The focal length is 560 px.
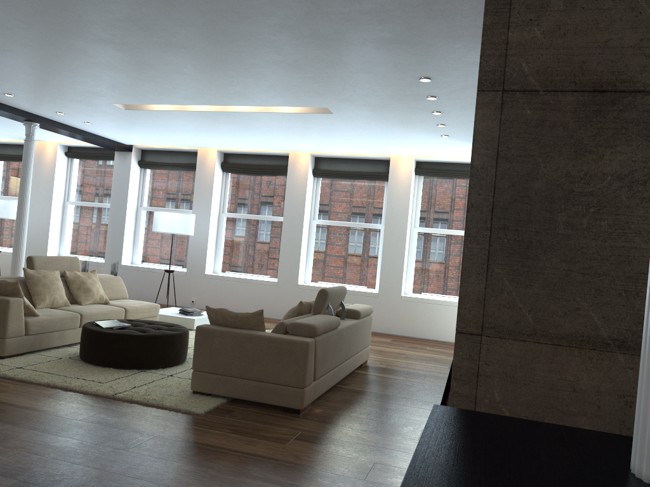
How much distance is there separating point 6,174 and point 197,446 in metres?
11.1

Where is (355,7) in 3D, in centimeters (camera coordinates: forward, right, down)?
(387, 21, -163)

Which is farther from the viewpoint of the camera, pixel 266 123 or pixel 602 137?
pixel 266 123

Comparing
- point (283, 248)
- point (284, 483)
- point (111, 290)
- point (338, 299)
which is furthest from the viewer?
point (283, 248)

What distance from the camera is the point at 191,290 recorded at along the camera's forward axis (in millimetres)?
10562

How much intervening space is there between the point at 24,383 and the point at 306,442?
247 centimetres

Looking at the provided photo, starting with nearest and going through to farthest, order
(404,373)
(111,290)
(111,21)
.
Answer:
(111,21) → (404,373) → (111,290)

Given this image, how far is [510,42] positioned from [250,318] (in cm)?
310

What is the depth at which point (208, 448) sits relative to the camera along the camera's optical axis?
140 inches

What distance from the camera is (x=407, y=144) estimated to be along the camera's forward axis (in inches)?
331

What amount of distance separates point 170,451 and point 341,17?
3153 millimetres

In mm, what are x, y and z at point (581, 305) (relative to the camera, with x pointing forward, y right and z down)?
(2198, 1003, 244)

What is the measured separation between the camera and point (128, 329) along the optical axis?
558cm

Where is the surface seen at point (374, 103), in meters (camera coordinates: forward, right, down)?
(6.28, 0.56, -1.56)

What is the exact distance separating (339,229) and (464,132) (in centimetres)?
345

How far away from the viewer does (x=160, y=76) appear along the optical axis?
598 centimetres

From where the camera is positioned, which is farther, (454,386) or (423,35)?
(423,35)

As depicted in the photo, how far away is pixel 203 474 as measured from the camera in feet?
10.3

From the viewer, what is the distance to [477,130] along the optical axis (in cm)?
234

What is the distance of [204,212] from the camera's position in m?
10.5

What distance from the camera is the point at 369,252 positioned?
9.97m

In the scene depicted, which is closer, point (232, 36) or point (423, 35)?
point (423, 35)

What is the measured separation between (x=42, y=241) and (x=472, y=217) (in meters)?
11.3
